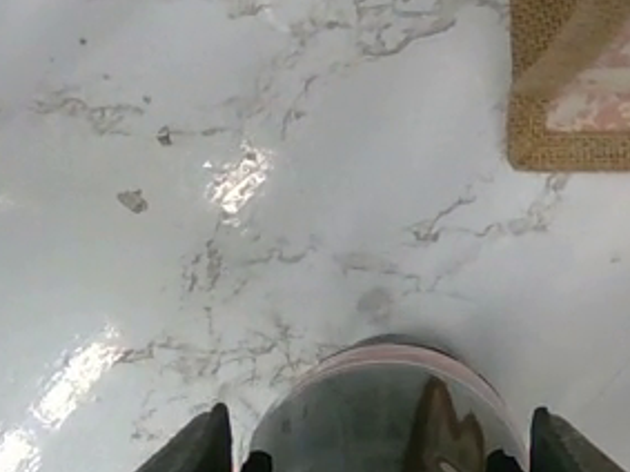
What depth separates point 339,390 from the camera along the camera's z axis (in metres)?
0.14

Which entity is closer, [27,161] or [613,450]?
[613,450]

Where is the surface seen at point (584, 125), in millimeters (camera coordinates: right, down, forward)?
(91, -37, 292)

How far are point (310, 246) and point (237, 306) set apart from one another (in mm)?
33

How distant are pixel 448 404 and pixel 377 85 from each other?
184mm

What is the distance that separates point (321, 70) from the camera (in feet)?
1.02

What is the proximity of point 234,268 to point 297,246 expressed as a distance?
23mm

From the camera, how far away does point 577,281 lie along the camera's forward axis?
0.29 m

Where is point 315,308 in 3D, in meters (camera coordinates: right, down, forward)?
(0.000, 0.026, 0.305)

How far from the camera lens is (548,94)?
10.99 inches

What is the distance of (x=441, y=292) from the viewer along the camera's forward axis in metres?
0.30

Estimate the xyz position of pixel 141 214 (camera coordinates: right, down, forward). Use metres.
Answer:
(-0.060, -0.007, 0.315)

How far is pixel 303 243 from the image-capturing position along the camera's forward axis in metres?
0.31

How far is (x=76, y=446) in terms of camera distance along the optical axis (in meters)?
0.31

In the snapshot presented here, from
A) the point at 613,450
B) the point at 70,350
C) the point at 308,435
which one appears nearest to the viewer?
the point at 308,435

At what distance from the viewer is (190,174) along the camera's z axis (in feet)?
1.03

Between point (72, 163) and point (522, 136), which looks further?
point (72, 163)

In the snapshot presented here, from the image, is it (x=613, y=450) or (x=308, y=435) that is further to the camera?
(x=613, y=450)

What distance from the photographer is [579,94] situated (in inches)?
10.99

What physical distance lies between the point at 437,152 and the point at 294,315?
7.5 centimetres

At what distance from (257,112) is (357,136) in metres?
0.04

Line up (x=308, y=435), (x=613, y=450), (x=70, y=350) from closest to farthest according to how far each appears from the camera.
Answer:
(x=308, y=435)
(x=613, y=450)
(x=70, y=350)

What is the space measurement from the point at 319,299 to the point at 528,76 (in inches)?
4.07
